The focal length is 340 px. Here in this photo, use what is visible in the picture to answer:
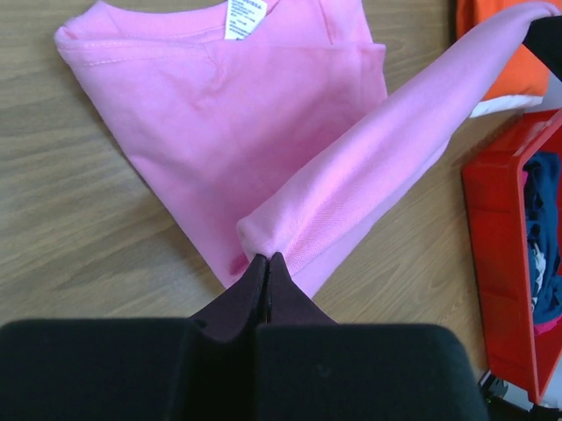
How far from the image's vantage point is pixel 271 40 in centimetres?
26.3

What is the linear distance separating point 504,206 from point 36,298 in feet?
1.653

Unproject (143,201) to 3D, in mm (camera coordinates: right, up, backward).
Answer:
(-91, 9, -222)

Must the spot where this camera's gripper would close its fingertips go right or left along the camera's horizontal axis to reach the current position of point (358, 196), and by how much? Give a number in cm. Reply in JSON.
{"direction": "right", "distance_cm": 4.4}

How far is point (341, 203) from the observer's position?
0.554ft

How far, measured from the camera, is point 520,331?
515 millimetres

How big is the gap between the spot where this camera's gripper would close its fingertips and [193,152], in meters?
0.114

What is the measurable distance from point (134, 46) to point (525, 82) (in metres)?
0.512

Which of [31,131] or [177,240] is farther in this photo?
[177,240]

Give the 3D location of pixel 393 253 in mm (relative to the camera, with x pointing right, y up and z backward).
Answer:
(129, -45, -402)

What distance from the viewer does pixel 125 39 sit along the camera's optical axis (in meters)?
0.190

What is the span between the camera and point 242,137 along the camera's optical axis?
0.833ft

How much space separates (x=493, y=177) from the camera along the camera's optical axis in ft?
1.460

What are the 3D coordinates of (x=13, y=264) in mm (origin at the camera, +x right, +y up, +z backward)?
(-146, -27, -184)

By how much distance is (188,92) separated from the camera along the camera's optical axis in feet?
0.733

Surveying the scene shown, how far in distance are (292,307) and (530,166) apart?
2.156 feet

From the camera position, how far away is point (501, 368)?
588mm

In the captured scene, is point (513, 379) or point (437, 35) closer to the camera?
point (437, 35)

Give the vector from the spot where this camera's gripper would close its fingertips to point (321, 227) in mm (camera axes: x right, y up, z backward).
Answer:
(25, 13, -13)

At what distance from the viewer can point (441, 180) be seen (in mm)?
454

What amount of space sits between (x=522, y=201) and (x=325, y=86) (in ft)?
1.027

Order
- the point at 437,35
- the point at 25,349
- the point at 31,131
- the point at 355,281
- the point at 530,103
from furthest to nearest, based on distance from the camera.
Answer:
the point at 530,103, the point at 437,35, the point at 355,281, the point at 31,131, the point at 25,349

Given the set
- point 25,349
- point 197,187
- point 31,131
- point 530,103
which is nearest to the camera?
point 25,349

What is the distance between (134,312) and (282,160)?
0.153 metres

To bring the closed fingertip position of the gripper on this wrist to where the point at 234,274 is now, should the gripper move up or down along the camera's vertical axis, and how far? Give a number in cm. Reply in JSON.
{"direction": "down", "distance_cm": 2.3}

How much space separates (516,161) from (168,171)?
0.408 metres

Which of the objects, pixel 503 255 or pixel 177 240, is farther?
pixel 503 255
